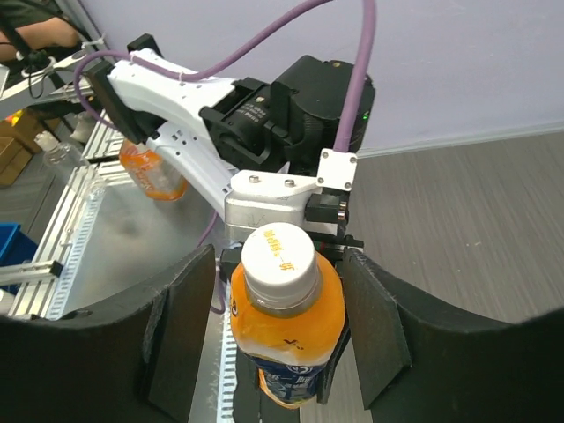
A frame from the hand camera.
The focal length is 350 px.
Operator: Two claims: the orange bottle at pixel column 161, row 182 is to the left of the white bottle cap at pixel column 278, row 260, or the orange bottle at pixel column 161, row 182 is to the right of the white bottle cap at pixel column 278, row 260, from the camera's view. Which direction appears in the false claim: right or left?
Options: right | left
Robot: right
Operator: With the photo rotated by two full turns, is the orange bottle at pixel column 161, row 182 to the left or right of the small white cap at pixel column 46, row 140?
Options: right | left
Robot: right
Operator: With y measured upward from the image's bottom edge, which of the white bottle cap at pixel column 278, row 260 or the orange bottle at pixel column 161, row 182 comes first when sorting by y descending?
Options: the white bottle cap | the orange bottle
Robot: the orange bottle
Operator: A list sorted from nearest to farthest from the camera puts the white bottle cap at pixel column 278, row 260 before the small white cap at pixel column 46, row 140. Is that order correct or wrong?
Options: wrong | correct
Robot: correct
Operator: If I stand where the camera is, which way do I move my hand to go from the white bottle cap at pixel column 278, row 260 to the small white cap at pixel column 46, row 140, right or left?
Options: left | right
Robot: left
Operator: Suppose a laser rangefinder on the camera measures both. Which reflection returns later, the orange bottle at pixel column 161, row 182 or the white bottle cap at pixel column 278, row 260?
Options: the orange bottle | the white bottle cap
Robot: the orange bottle
